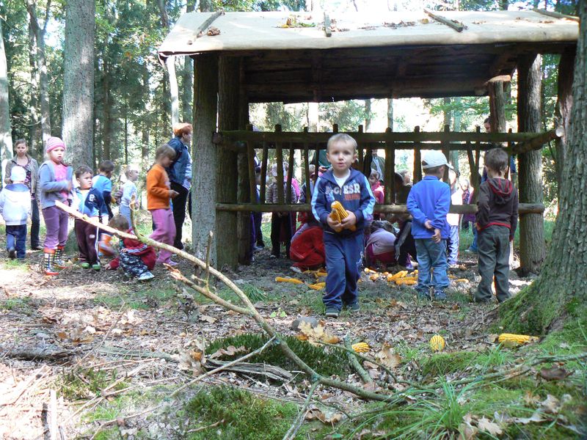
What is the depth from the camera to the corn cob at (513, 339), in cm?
326.6
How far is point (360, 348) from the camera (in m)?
3.86
